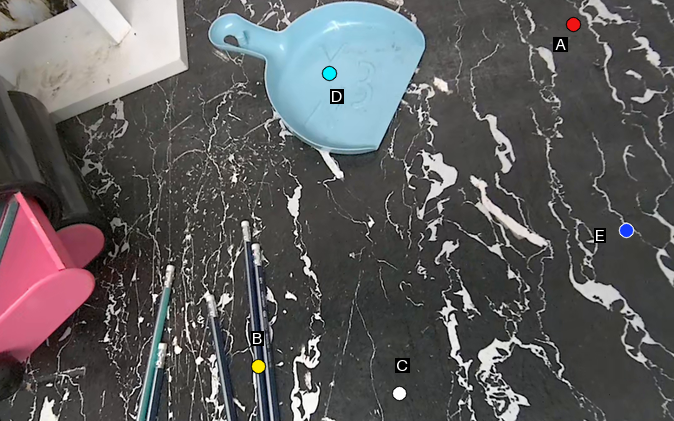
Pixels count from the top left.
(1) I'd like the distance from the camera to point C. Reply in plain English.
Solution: Roughly 29.3cm from the viewpoint.
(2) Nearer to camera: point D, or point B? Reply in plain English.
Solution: The closer one is point B.
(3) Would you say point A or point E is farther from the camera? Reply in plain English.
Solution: Farther: point A
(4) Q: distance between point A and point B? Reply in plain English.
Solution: About 37.2cm, straight-line.
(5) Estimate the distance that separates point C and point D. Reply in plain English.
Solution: Somewhere around 27.5cm.
